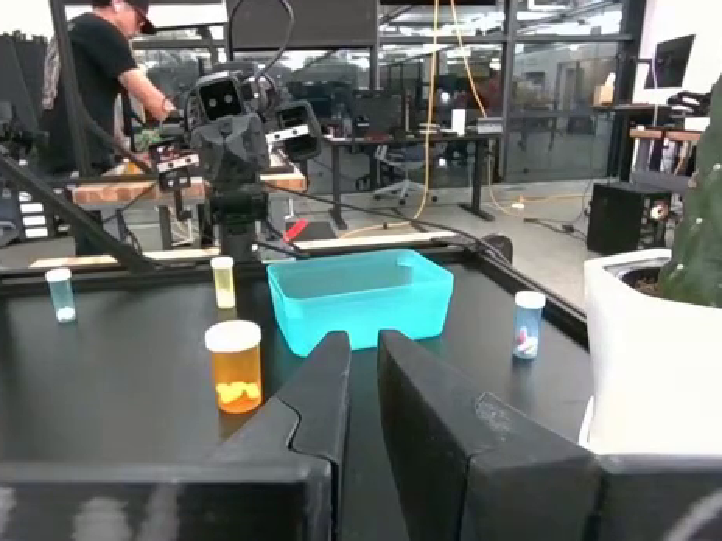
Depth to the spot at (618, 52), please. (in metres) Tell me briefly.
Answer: It's about 4.86 m away.
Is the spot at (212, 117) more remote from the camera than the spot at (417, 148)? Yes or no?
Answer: No
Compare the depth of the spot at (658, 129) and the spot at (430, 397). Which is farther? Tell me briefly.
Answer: That would be the spot at (658, 129).
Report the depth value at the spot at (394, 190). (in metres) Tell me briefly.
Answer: Somewhere near 4.51 m.
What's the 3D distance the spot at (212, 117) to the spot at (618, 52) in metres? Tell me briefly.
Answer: approx 5.33 m
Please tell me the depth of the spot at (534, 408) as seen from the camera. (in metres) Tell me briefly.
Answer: Maybe 0.43 m.
